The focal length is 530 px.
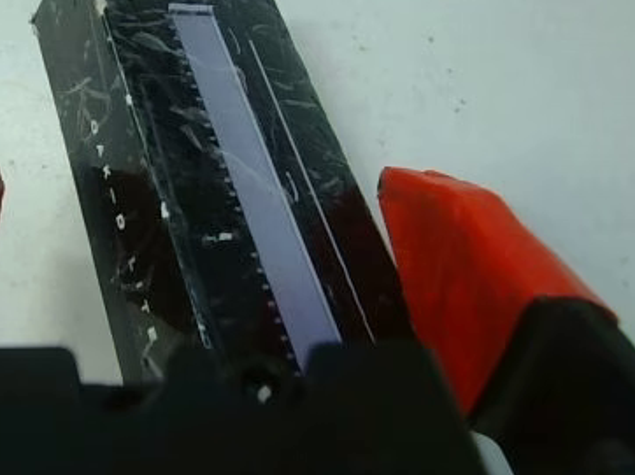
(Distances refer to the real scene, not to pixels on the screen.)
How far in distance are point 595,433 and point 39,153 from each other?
13.3 cm

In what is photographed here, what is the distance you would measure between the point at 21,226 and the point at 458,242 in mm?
105

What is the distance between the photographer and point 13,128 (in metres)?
0.13

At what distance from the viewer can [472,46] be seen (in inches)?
6.38

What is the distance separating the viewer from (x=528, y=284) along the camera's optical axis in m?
0.08

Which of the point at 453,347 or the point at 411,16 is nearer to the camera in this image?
the point at 453,347

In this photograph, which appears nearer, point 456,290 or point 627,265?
point 456,290

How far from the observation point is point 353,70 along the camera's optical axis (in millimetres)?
154

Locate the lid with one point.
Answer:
(206,165)

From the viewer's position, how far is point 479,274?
9.1 centimetres

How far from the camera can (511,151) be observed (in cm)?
15.5

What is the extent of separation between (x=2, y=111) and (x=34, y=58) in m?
0.02

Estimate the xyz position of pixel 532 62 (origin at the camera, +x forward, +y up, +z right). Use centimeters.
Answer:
(16.4, 4.9, 5.8)

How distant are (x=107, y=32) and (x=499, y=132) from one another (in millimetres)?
105

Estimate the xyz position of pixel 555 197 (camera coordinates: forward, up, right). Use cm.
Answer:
(15.3, 1.0, 5.9)

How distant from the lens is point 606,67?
0.547 feet

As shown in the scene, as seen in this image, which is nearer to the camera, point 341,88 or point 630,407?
point 630,407

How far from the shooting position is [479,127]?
155 millimetres
